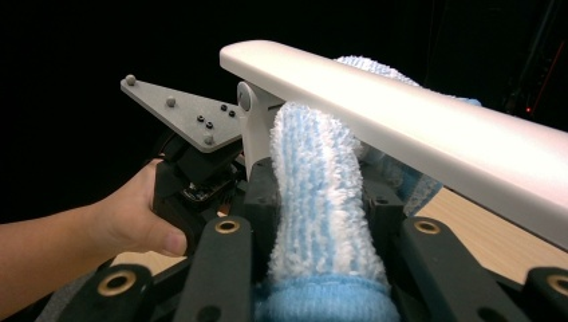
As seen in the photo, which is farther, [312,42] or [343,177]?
[312,42]

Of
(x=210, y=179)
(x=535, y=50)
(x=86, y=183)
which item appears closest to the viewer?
(x=210, y=179)

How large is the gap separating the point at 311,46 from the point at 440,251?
4.526 ft

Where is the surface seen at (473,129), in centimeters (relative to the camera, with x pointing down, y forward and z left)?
(-1.0, 8.8, -5.8)

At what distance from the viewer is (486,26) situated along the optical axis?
1.322m

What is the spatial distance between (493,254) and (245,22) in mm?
1083

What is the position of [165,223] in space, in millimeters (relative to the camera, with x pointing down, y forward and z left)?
(43, 199, 81)

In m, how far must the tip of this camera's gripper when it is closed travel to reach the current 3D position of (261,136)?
0.049

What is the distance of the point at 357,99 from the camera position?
3.42 inches

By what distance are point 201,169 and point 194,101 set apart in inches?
1.67

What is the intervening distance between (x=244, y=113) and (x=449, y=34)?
1594 mm

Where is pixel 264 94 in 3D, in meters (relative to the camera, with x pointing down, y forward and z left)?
(-0.032, 0.142, 0.009)

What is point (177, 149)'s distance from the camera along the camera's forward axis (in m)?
0.184

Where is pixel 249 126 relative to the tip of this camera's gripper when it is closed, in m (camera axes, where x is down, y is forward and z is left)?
(-0.024, 0.036, 0.026)

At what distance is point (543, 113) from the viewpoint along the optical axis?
1.698 meters

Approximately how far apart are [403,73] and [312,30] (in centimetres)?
57.9

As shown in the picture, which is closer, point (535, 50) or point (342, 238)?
point (342, 238)

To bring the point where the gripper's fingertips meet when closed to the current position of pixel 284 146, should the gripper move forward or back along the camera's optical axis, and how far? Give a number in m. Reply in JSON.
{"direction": "back", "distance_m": 0.024}

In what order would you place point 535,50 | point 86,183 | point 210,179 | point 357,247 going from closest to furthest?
point 357,247 < point 210,179 < point 86,183 < point 535,50

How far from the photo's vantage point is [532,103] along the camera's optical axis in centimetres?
173.3

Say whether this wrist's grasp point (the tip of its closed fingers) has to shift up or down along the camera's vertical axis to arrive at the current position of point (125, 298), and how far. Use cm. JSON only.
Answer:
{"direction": "down", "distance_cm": 1.9}

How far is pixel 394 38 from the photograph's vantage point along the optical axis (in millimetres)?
1478

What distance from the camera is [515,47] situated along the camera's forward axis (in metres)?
1.322

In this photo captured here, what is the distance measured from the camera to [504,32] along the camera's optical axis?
4.296 feet

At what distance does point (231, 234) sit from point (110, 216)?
187 mm

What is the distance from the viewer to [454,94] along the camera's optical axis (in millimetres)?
1509

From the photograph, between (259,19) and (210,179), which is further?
(259,19)
